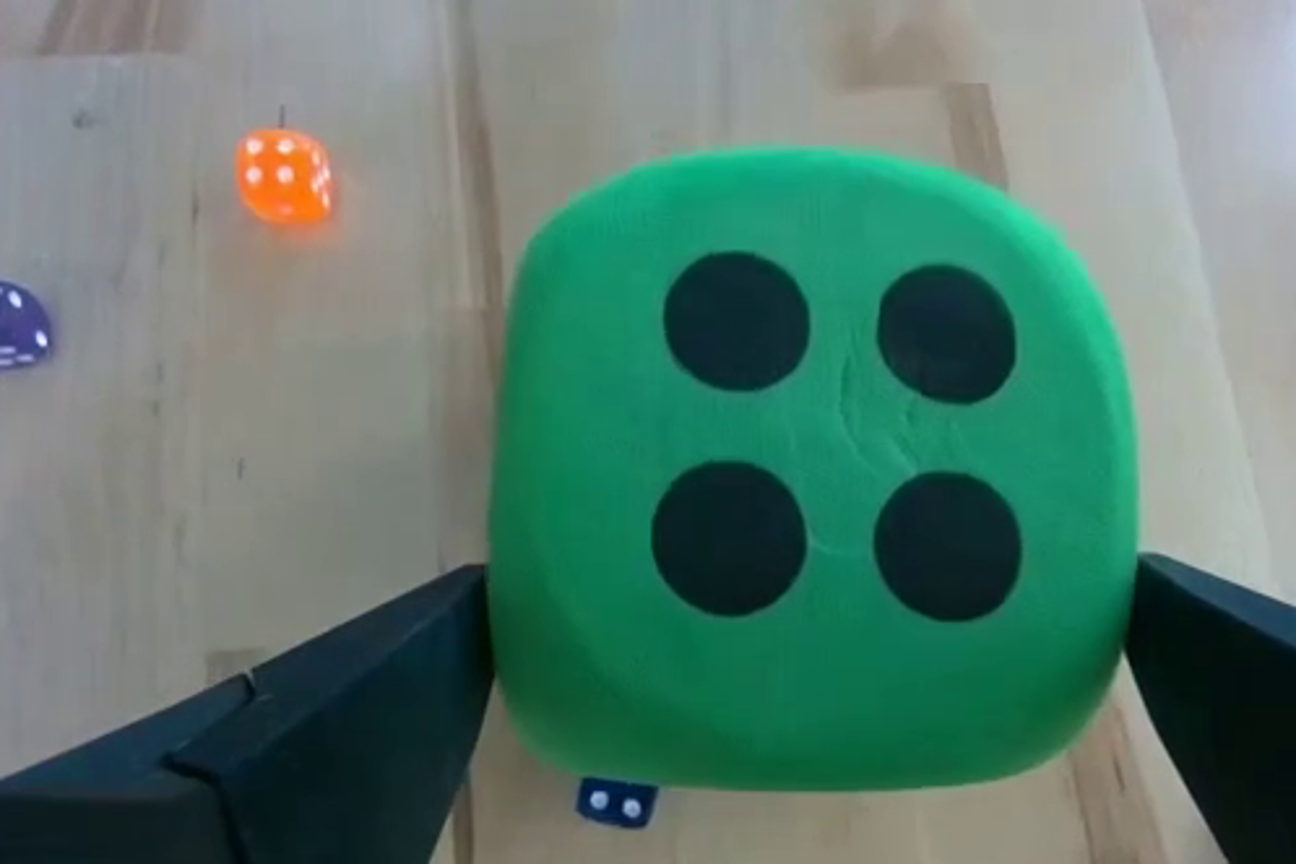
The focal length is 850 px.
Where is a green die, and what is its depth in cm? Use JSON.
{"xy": [813, 537], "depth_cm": 9.5}
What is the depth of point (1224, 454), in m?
0.187
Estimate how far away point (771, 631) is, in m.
0.094
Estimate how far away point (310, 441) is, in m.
0.169
